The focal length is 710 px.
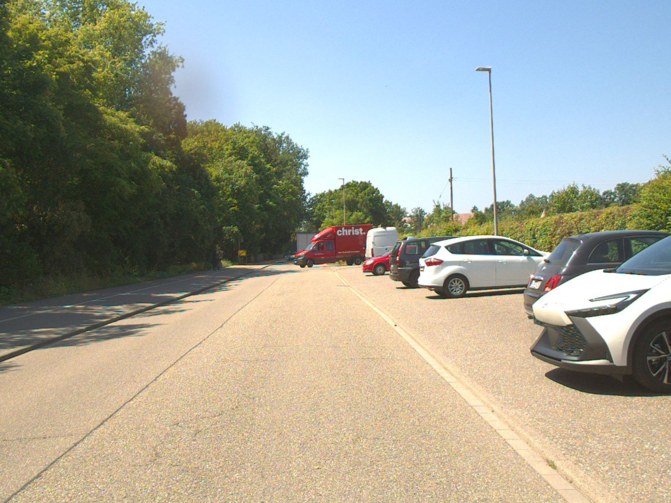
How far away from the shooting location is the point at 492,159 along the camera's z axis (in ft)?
98.0

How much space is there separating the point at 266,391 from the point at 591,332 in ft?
11.0

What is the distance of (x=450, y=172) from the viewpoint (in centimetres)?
6661

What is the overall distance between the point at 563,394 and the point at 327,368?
3.01 metres

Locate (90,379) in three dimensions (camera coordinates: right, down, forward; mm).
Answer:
(-2998, 1493, 8604)

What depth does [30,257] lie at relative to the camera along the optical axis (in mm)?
24338

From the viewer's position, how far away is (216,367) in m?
9.15

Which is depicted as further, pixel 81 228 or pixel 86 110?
pixel 86 110

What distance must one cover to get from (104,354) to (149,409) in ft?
14.9

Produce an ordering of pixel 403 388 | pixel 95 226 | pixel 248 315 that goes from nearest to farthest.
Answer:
pixel 403 388
pixel 248 315
pixel 95 226

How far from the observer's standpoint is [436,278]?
19543 millimetres

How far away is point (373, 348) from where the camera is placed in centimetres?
1067

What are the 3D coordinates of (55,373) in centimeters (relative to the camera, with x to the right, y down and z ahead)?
(-373, 155, 934)

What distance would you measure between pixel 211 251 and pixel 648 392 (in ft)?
213

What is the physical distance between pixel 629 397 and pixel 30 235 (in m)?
25.4

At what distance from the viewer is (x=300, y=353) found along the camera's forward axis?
10.1 metres

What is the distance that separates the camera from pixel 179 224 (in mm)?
51708

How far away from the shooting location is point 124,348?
11569mm

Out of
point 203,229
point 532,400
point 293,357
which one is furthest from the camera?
point 203,229

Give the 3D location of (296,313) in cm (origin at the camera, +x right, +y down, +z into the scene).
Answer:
(-92, 137, 1654)

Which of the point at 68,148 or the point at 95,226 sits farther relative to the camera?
the point at 95,226

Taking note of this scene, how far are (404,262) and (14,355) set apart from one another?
52.3 ft
